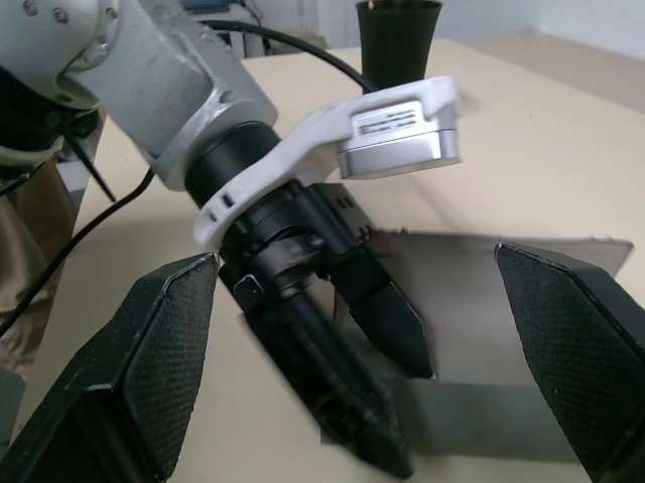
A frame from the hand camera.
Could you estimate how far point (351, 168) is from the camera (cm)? around 14.1 cm
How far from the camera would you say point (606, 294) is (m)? around 0.068 m
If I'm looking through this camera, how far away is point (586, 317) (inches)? around 2.7 in
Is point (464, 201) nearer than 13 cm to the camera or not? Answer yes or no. no
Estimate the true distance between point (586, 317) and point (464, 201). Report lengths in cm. around 25.7 cm
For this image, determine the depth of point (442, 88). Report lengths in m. around 0.127 m
